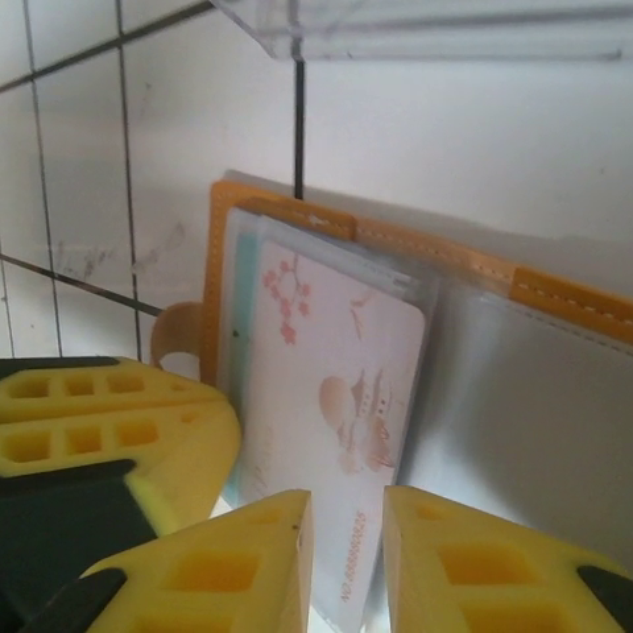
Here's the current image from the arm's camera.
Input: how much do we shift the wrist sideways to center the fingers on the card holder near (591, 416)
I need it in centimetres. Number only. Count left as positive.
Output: -4.0
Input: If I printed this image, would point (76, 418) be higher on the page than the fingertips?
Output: yes
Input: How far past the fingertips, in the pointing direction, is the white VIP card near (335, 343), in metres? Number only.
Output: 0.035
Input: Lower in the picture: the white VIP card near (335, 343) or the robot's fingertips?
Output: the robot's fingertips
